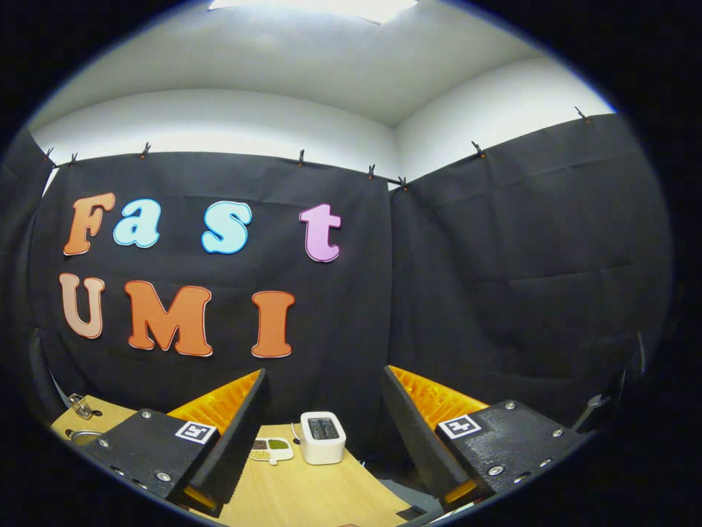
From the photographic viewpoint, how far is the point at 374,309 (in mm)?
977

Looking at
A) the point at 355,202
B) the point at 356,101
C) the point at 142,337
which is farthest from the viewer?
the point at 356,101

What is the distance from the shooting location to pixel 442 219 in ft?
2.883

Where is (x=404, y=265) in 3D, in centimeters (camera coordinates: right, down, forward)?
(23.5, 0.8, 102.4)

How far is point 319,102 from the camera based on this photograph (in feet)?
4.909

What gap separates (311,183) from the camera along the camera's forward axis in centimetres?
97.1

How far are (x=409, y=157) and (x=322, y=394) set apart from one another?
1.770 metres

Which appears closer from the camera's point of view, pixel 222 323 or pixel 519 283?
pixel 519 283

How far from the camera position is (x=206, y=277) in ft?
2.340

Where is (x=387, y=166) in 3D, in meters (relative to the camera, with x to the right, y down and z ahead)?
(0.303, -0.836, 1.658)

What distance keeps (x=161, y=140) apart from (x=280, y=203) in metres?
0.975

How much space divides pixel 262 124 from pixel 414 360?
175.6 cm

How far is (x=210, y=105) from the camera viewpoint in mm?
1086

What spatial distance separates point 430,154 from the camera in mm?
1377

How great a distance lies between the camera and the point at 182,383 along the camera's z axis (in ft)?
1.964

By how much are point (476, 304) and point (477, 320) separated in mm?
60

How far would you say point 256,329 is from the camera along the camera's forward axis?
0.769 meters

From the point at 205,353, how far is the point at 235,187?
73.5 centimetres

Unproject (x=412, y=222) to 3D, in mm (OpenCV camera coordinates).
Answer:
(279, -210, 1030)

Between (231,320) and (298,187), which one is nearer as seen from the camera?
(231,320)

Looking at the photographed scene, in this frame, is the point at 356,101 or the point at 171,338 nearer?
the point at 171,338

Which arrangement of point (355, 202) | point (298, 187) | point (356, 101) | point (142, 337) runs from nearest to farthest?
point (142, 337) → point (298, 187) → point (355, 202) → point (356, 101)

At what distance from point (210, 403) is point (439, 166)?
5.194 feet
